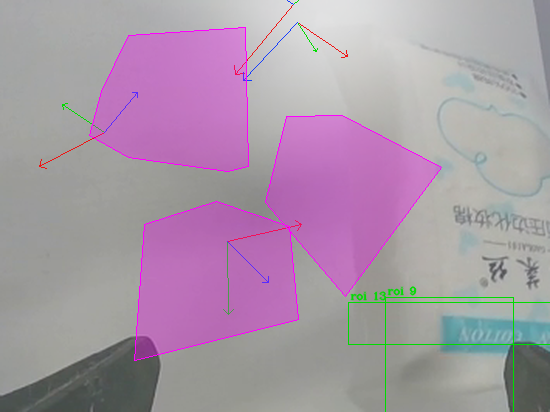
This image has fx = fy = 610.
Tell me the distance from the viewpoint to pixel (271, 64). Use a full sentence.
Looking through the camera, pixel (271, 64) is about 0.409 m away.
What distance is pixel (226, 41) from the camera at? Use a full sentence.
The range from the camera to pixel (226, 41) is 0.388 m.
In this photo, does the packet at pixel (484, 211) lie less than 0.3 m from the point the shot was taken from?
Yes.
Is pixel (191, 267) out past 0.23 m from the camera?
Yes.
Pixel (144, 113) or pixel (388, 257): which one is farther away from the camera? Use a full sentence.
Between pixel (144, 113) and pixel (388, 257), the one lying at greater depth is pixel (144, 113).
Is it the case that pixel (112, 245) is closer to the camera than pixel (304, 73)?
Yes.
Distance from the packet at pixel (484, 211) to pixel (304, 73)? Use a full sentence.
The actual distance between pixel (304, 73) and the packet at pixel (484, 211) is close to 0.268 m.
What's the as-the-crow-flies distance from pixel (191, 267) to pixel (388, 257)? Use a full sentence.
Between pixel (191, 267) and pixel (388, 257), the distance is 0.196 m.
